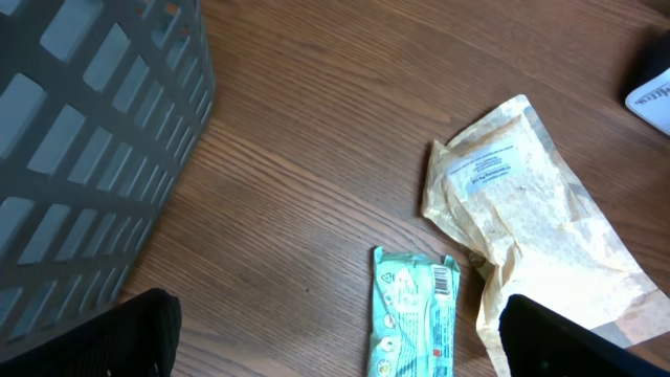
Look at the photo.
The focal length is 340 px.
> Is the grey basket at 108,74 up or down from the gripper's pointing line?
up
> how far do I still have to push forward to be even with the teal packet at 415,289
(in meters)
0.156 meters
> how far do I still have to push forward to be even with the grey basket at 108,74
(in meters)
0.074 meters
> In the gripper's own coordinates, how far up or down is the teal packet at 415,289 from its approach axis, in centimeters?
down 13.6 centimeters
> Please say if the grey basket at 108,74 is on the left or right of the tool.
left
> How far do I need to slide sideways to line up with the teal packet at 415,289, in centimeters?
right 6.9 centimeters
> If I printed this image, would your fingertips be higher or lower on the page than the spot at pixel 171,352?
higher
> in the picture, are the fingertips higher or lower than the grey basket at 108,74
lower
